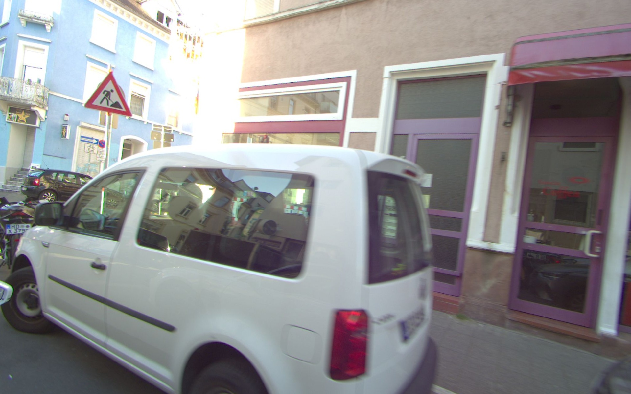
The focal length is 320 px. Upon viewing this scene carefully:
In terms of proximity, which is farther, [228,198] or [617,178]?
[617,178]

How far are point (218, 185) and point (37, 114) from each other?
19.7 m

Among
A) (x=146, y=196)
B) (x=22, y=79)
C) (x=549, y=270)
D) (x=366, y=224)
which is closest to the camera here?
(x=366, y=224)

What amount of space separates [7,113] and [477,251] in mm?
21515

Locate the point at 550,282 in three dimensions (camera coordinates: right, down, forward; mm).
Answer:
(4508, 1419, 6253)

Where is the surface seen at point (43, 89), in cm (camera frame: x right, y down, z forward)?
(-1349, -551, 1601)

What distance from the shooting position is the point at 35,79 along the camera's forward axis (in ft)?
55.5

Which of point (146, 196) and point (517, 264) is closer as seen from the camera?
point (146, 196)

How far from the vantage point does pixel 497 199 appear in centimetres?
465

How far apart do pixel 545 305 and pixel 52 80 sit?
22.0 metres

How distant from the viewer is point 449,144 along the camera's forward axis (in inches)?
203

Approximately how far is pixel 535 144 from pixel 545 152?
13.8 feet

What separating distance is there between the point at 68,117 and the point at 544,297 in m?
21.6

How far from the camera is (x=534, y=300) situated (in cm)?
611

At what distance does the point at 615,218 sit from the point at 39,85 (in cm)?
2219

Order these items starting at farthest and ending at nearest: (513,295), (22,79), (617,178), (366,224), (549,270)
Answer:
1. (22,79)
2. (549,270)
3. (513,295)
4. (617,178)
5. (366,224)

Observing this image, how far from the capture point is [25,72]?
1677cm

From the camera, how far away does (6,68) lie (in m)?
16.3

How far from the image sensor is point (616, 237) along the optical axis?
158 inches

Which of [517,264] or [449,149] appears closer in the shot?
[517,264]

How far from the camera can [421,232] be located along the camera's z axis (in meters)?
2.13

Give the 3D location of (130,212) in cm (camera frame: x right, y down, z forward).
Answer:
(-129, 5, 225)

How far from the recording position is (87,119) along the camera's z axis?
1803 cm
